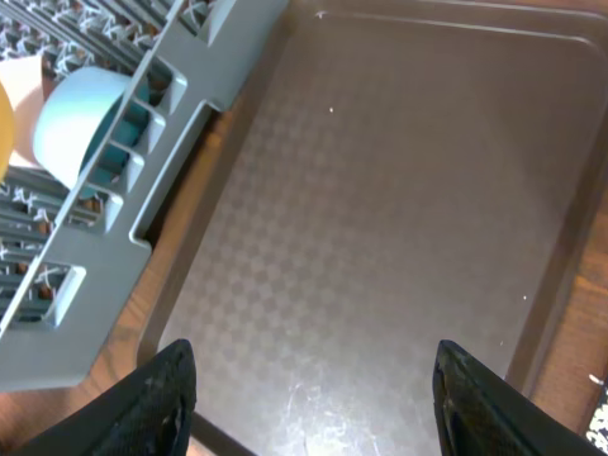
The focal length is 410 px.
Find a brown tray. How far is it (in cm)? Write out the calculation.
Location: (432, 126)
Edges: (224, 150), (568, 288)
Size in pixels = sqrt((568 - 224)^2 + (288 - 150)^2) = 371 px
Real size ≈ 30.3 cm
Depth = focal length * real size / size in pixels = 410 * 30.3 / 371 = 33.5 cm
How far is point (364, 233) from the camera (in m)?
0.32
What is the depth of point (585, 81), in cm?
28.4
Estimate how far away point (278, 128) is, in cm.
37.8
